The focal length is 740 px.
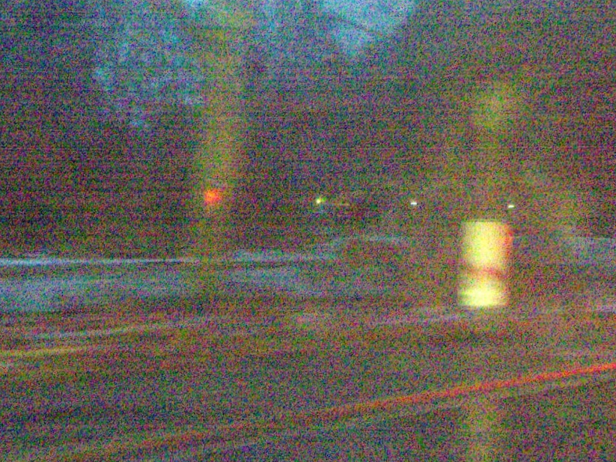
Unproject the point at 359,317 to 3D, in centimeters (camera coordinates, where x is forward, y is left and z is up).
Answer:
(851, -55, -94)

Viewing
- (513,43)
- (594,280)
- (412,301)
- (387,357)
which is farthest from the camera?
(594,280)

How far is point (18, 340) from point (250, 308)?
9.01 feet

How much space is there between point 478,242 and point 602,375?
2.18m

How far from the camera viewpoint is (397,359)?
7.35 m

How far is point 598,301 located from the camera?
11437 mm

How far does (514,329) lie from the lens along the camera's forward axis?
9366mm

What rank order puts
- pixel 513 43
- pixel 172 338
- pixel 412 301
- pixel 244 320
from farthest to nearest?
pixel 513 43
pixel 412 301
pixel 244 320
pixel 172 338

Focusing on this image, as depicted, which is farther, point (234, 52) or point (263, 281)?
point (263, 281)

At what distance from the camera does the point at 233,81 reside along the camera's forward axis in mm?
8483

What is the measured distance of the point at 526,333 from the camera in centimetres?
950

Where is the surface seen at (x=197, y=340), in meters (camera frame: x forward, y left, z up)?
(7.01, 1.07, -1.01)

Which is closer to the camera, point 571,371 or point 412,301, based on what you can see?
point 571,371

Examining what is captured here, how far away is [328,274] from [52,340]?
4.77m

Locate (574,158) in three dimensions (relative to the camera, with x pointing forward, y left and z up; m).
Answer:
(12.93, -4.28, 1.16)

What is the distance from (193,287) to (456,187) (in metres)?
5.93

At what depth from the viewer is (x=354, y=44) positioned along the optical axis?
10.0 meters

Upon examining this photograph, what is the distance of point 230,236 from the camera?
9067mm

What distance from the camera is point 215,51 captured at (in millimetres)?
8342

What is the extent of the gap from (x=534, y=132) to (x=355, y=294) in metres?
4.22

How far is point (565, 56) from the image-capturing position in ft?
44.6

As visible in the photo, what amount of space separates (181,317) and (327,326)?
1.54m

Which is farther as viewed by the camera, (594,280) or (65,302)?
(594,280)
